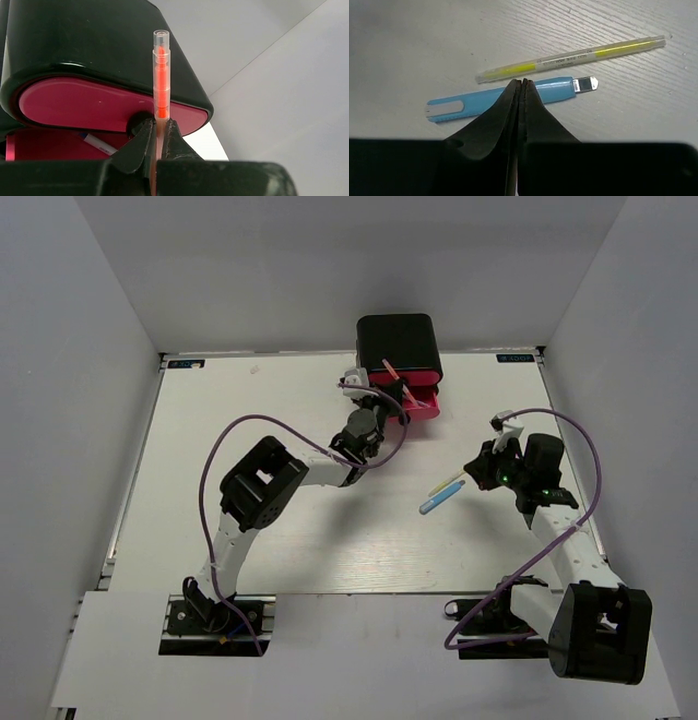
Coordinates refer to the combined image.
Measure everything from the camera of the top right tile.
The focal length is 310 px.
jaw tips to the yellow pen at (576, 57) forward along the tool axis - 7.0 centimeters
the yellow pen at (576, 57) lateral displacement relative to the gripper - Right by 3.8 centimeters
